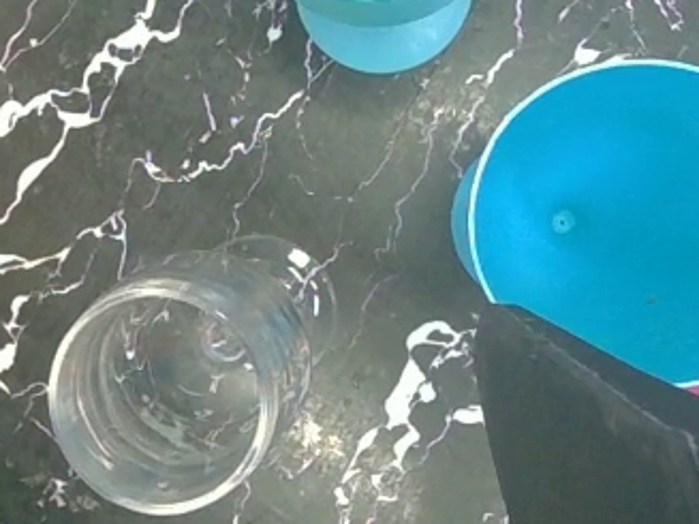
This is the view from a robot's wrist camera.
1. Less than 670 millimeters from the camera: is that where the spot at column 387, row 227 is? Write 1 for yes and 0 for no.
1
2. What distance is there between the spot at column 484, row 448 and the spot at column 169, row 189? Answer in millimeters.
Approximately 176 millimeters.
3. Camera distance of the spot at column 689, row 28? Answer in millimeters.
The depth is 394 millimeters.
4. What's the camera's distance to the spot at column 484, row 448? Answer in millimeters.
411 millimeters.
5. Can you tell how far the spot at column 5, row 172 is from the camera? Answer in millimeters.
It's roughly 412 millimeters from the lens.
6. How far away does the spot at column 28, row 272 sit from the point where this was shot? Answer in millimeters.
I'd estimate 415 millimeters.
